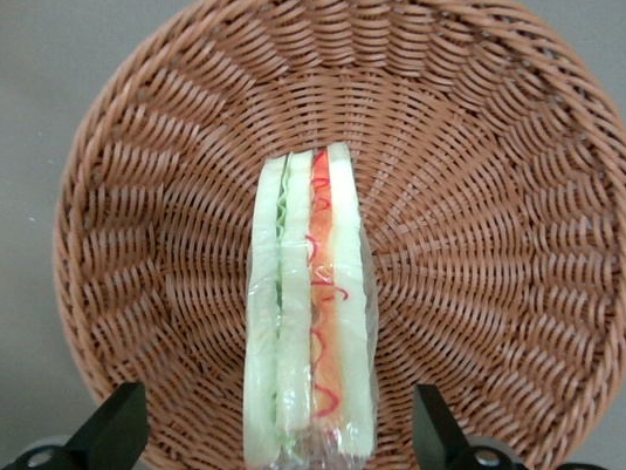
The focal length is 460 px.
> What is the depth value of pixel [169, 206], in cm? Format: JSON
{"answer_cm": 27.0}
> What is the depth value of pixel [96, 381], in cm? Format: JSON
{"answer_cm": 23.9}
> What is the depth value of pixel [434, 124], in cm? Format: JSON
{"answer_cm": 25.2}
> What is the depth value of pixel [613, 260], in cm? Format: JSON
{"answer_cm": 21.6}
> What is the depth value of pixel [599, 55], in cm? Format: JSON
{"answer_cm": 25.4}
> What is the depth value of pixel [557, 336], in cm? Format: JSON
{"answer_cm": 24.1}
